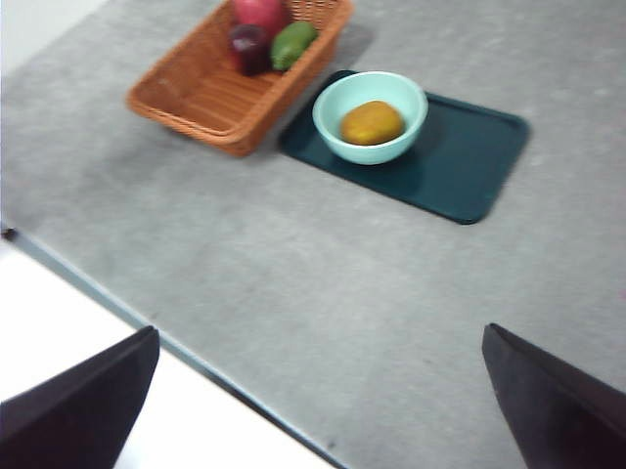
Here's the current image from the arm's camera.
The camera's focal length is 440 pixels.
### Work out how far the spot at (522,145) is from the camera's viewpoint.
49.9cm.

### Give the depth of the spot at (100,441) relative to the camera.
9.7cm.

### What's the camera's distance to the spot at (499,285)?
41.6cm.

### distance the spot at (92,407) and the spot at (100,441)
0.9cm.

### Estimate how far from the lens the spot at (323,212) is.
49.2cm.

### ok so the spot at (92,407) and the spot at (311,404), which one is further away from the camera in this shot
The spot at (311,404).

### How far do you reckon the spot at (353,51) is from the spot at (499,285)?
40.6cm.

